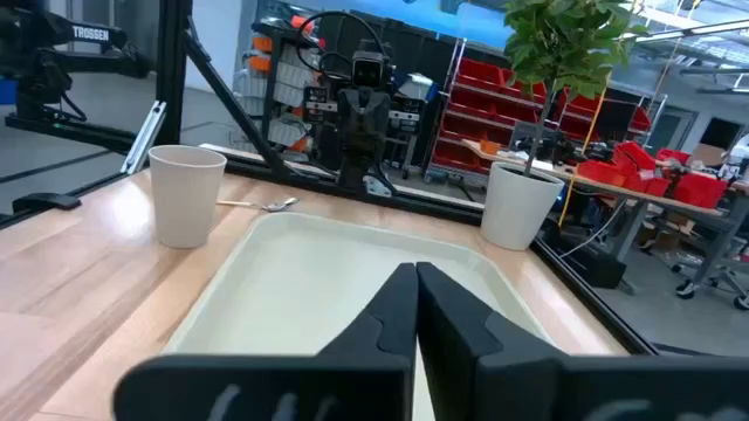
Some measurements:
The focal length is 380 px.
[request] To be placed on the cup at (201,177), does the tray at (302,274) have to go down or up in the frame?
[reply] up
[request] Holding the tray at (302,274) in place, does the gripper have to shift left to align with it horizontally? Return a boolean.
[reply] true
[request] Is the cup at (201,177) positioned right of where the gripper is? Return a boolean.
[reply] false
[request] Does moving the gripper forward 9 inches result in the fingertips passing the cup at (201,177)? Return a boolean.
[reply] false
